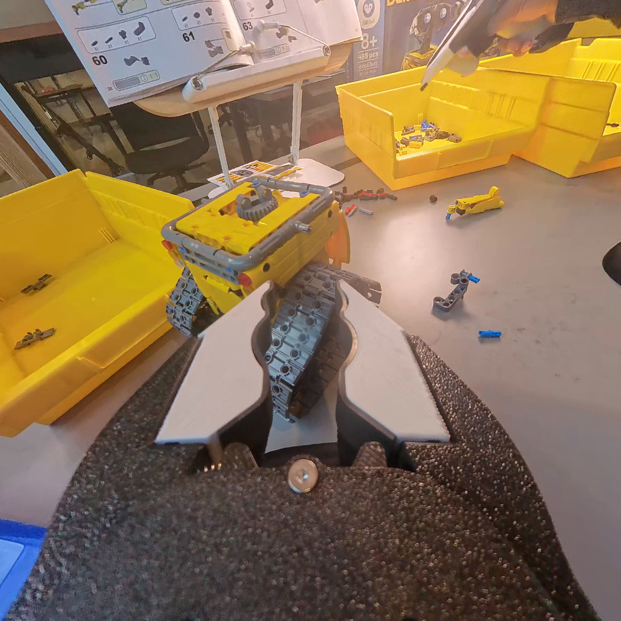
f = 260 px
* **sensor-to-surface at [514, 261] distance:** 267 mm.
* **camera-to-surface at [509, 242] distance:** 287 mm.
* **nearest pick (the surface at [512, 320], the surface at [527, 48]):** The surface at [512, 320].
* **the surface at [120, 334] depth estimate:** 215 mm.
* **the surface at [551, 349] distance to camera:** 199 mm.
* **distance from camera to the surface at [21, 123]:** 1795 mm.
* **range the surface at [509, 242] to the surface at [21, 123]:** 2939 mm.
